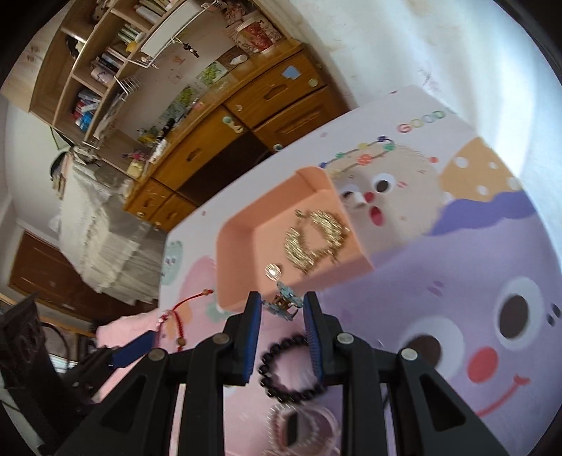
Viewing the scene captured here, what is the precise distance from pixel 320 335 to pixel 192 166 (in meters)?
0.925

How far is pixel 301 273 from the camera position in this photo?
0.799 ft

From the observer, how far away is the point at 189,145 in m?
0.736

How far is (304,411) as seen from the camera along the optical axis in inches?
6.90

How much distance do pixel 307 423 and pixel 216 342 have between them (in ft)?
0.613

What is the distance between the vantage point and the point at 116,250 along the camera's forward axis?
111.8 centimetres

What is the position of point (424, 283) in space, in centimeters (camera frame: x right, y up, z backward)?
(13.1, -3.8, -16.3)

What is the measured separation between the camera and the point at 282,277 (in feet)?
0.842

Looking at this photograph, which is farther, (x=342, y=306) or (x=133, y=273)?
(x=133, y=273)

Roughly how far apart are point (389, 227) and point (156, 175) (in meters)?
0.975

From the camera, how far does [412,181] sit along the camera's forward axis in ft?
0.666

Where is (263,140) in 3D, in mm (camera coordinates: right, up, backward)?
(-72, 394, -772)

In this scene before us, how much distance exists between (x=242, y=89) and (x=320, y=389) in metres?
0.782

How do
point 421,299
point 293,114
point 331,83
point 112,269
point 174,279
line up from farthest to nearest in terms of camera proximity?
point 112,269, point 293,114, point 331,83, point 174,279, point 421,299

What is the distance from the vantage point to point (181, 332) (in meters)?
0.342

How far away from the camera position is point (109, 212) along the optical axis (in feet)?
3.197

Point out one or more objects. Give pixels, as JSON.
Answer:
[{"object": "black bead bracelet", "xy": [288, 368]}]
